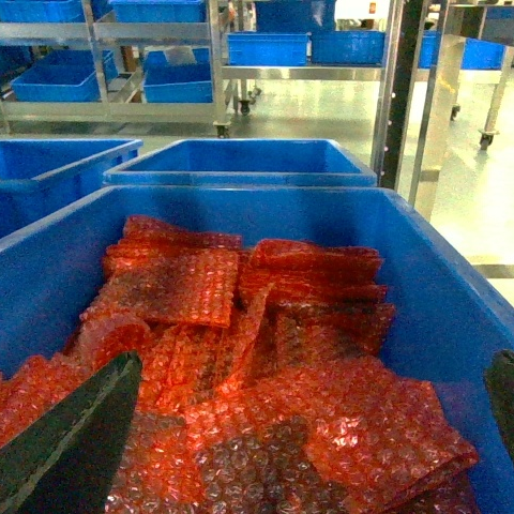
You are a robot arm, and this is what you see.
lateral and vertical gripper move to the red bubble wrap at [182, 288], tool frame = 0.10 metres left, 0.15 metres down
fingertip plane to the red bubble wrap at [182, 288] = 0.27 metres
